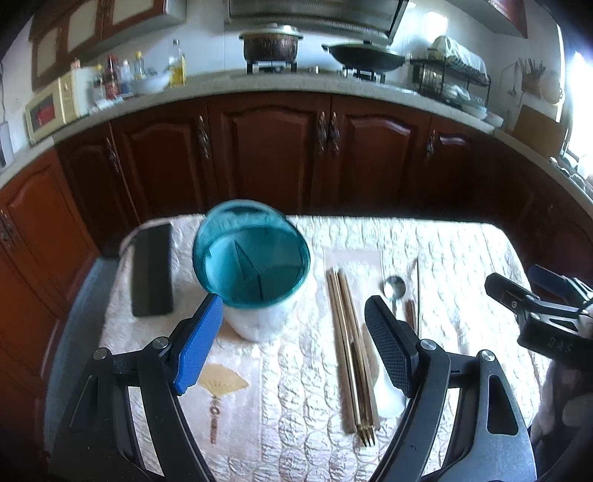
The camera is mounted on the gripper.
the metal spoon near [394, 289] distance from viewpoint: 338 millimetres
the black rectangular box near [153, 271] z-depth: 318 millimetres
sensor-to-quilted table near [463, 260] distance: 367 millimetres
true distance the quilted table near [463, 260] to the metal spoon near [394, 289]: 188 millimetres
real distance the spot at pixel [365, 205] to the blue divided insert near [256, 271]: 775 millimetres
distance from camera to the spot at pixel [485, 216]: 835 millimetres
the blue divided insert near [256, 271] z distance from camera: 259 millimetres
